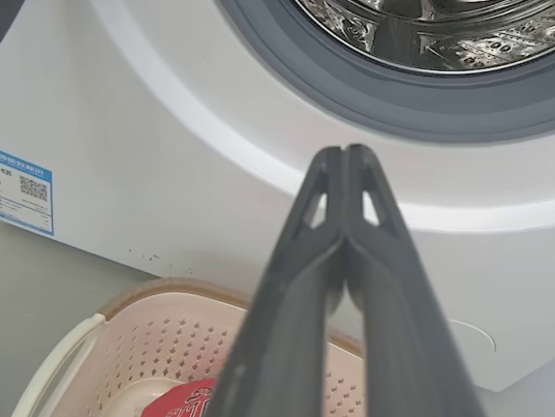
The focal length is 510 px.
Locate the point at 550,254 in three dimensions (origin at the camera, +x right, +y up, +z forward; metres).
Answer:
(0.229, -0.041, 0.411)

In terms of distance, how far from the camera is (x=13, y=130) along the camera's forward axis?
0.467 m

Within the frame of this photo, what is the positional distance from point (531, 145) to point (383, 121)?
0.115 m

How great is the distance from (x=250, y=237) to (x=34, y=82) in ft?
0.725

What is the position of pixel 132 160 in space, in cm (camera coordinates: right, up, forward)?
(-12.2, 4.2, 45.3)

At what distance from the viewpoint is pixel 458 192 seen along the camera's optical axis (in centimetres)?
41.3

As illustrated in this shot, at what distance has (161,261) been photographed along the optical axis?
0.563 metres

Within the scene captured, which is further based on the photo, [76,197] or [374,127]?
[76,197]

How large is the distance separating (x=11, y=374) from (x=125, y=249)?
0.472 ft

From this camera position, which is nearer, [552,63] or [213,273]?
[552,63]

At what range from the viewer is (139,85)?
0.390 m

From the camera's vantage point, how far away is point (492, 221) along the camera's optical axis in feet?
1.342

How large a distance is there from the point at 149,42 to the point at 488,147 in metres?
0.269

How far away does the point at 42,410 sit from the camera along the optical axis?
1.279 feet

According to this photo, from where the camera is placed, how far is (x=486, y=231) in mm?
410

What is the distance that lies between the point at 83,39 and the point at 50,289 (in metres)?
0.309

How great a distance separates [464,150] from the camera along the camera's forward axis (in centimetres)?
38.4

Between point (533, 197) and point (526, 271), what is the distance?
78 mm

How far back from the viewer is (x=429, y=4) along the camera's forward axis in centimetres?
68.1

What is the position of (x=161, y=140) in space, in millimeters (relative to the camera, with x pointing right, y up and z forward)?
(-93, 56, 426)
